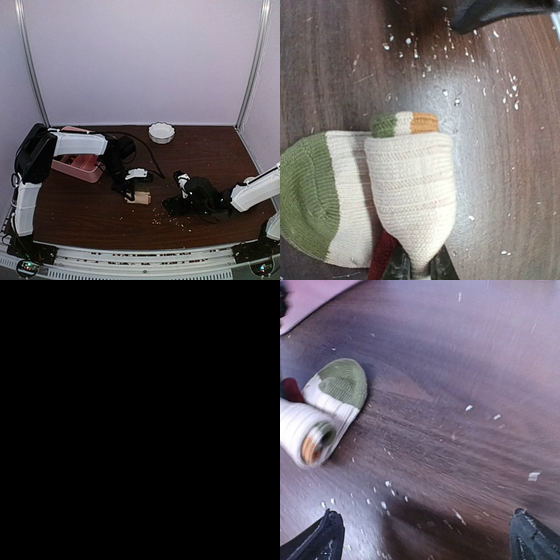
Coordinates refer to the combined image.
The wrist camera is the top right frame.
The range from the camera to the socks located at <408, 187> is 2.8 in.
From the lens, the surface at <523, 132> is about 5.5 in away.
The worktop located at <518, 175> has a depth from the camera of 5.3 in.
The range offset of the surface at <539, 140> beyond the surface at <335, 150> is 2.3 in.
The direct distance between the surface at <499, 24> and the socks located at <408, 187> works out to 6.1 in.
Of the surface at <499, 24> and the surface at <427, 209>, the shallower in depth is the surface at <427, 209>.
The estimated distance from the surface at <427, 209> to the worktop located at <518, 175> is 3.8 in.
The surface at <375, 68> lies at roughly 4.2 in from the camera.
